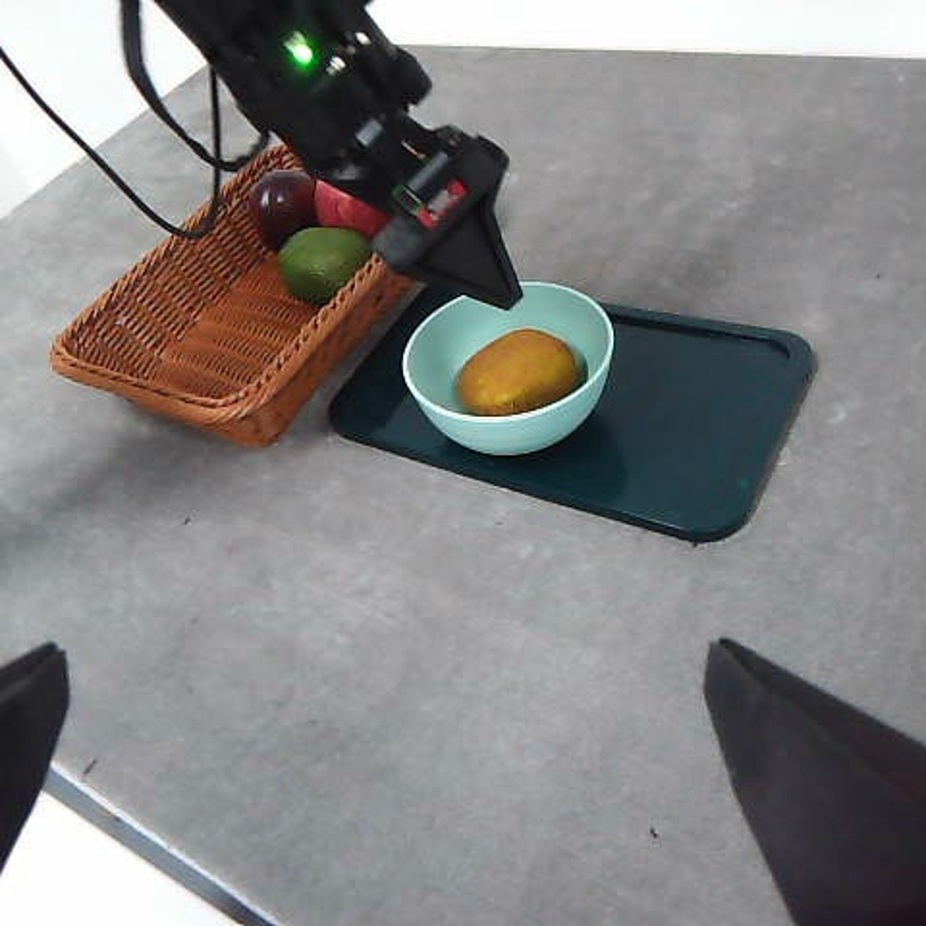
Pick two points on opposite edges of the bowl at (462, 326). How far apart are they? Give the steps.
Real size ≈ 11.4 cm
Edges: (413, 393), (613, 347)
Size in the image = √((613 − 413)² + (393 − 347)²) = 205 px
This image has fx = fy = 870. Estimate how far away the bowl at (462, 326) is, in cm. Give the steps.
Distance from the camera = focal length × real size ÷ size in the image = 870 × 11.4 ÷ 205 = 48.4 cm
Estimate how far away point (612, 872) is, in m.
0.354
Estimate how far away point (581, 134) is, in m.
0.743
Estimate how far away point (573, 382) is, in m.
0.503
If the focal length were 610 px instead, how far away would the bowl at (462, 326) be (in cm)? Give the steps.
Distance from the camera = focal length × real size ÷ size in the image = 610 × 11.4 ÷ 205 = 33.9 cm
